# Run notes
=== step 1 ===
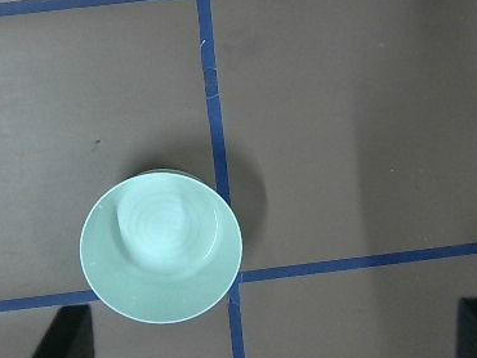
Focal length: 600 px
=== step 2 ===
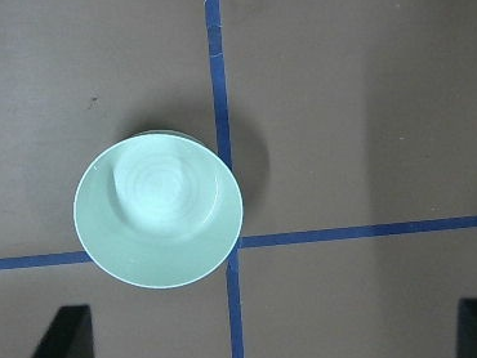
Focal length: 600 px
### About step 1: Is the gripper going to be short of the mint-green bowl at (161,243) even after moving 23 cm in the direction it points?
Yep.

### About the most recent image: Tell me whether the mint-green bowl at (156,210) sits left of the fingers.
Yep.

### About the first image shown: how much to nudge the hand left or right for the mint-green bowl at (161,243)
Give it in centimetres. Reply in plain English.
Roughly 7 cm left.

